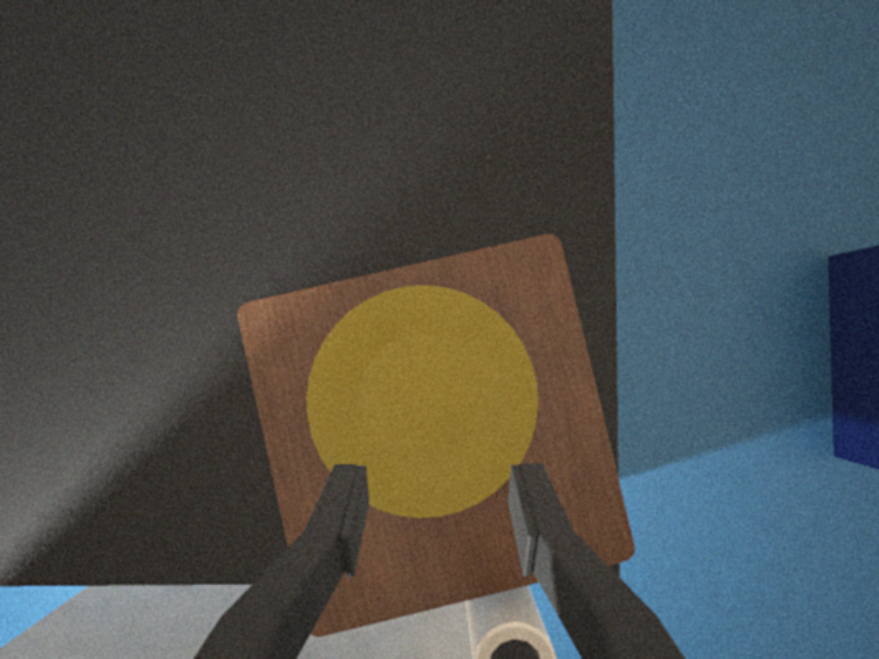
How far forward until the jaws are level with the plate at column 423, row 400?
27.5 centimeters
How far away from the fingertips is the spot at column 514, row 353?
31.6 centimeters
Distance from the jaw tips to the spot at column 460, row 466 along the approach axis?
24.0 centimeters
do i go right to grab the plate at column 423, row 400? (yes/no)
no
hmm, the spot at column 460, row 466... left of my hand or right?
right
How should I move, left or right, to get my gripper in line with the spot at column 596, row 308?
right
